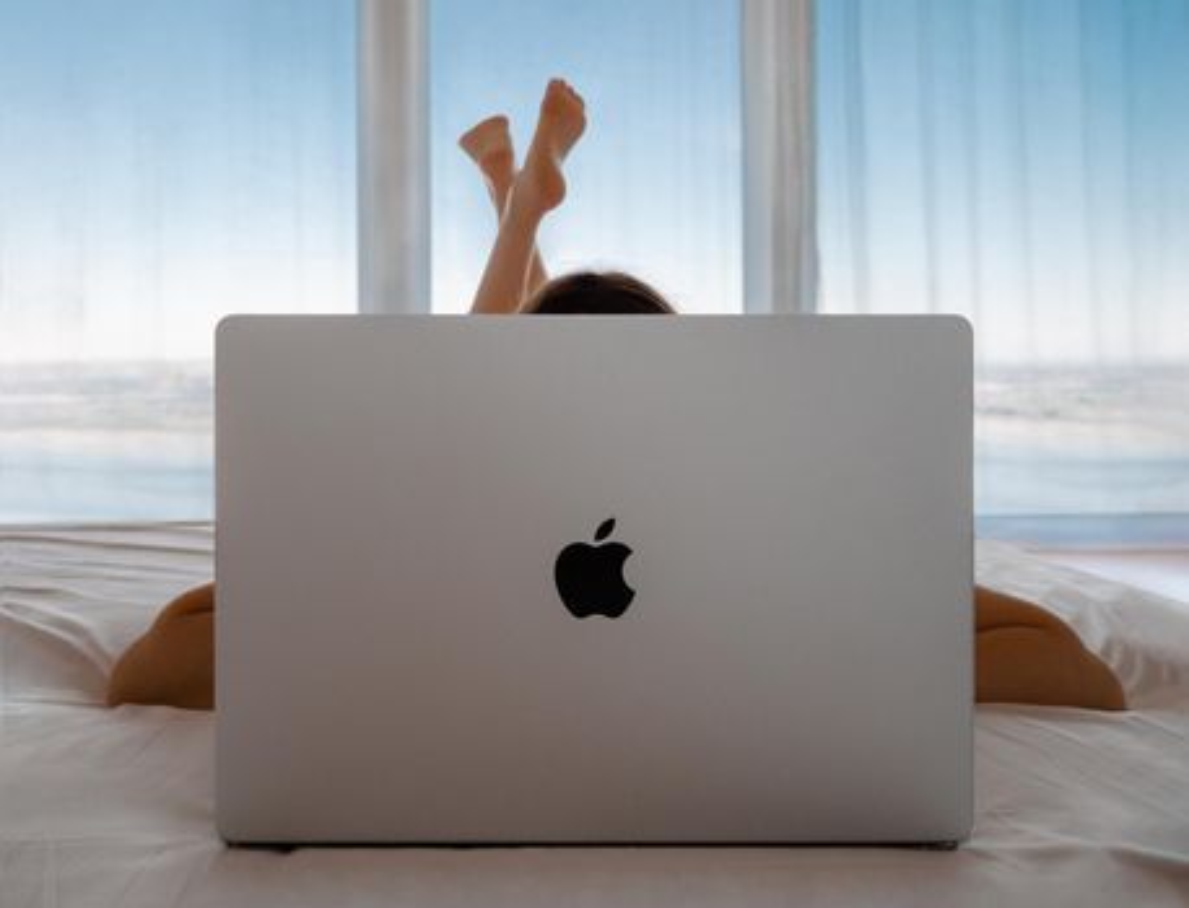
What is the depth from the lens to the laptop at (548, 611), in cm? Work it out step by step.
Edge pixels: (214, 578), (972, 578)
Real size across the view ≈ 39.7 cm
Apparent size = 972 - 214 = 758 px
Focal length ≈ 1120 px
Distance from the camera = focal length * real size / apparent size = 1120 * 39.7 / 758 = 58.7 cm
